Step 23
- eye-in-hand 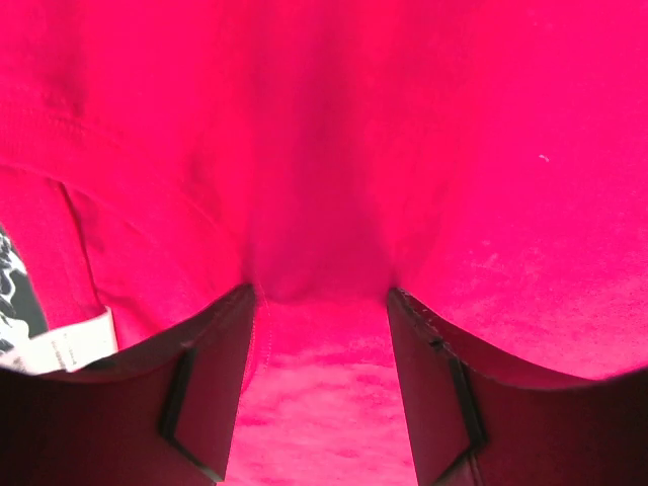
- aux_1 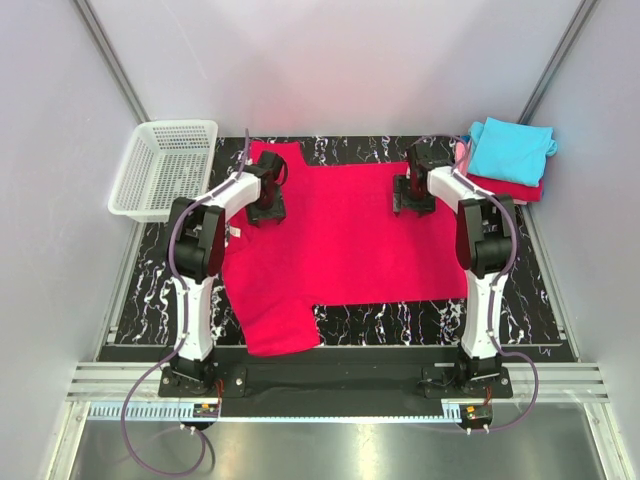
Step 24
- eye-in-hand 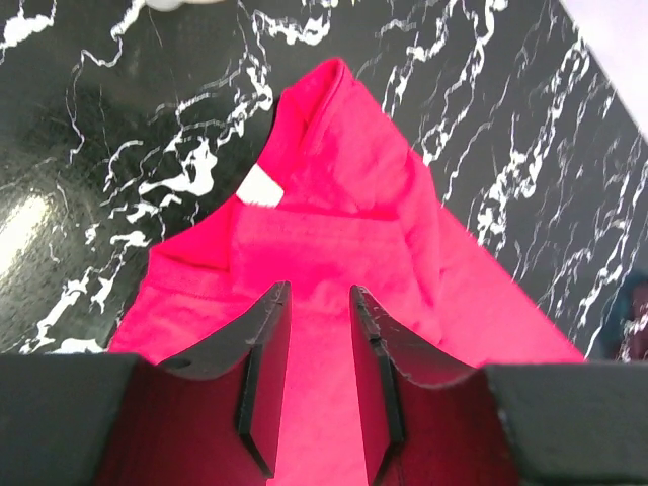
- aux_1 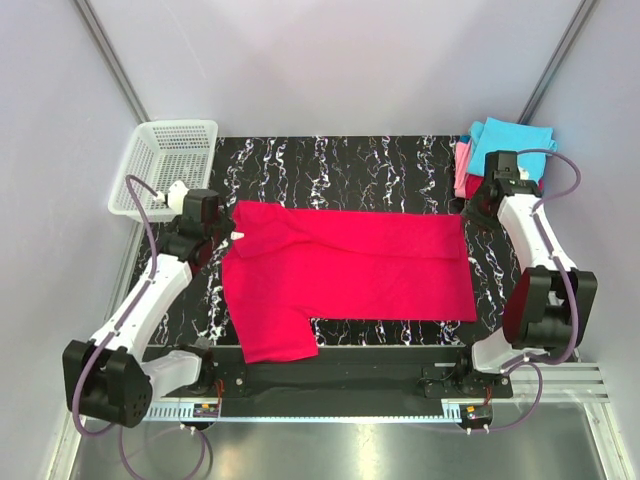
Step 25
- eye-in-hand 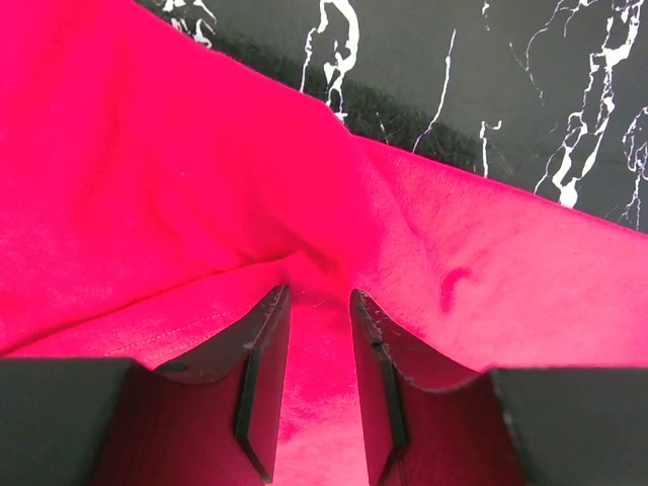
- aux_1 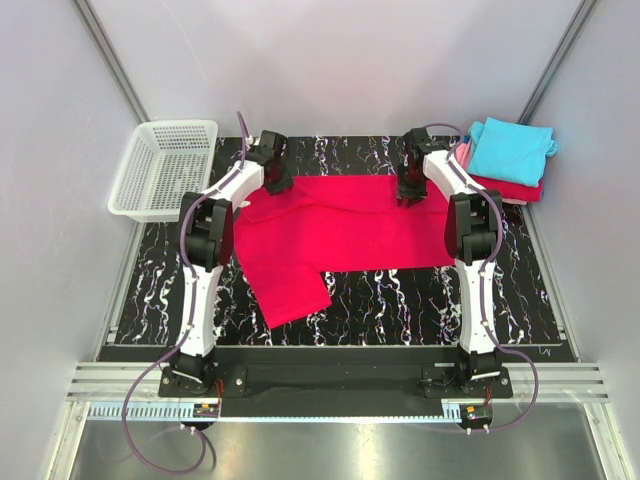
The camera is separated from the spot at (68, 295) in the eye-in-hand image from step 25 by five inches.
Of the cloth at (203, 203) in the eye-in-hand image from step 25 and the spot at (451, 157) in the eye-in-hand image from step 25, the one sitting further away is the spot at (451, 157) in the eye-in-hand image from step 25.
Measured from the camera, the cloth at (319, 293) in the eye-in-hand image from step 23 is six inches away.
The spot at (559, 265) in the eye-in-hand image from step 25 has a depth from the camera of eight inches.
